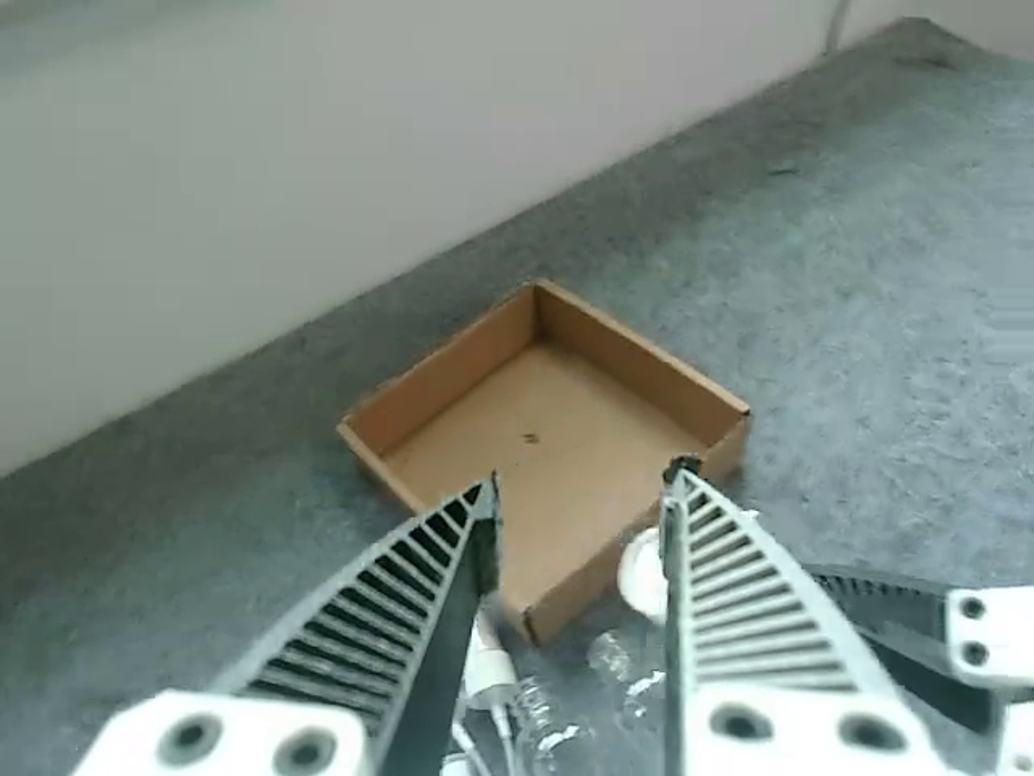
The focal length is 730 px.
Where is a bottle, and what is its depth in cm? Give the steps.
Location: (554, 744)
Edge pixels: (519, 730), (587, 724)
Size in the image = √((587 - 519)² + (730 - 724)²) = 68 px
Real size ≈ 2.9 cm
Distance = focal length × real size / size in the image = 730 × 2.9 / 68 = 31.1 cm
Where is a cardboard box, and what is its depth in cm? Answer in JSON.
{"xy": [546, 395], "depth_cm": 43.5}
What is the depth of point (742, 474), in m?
0.381
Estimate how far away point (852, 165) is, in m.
0.540
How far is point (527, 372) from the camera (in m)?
0.448
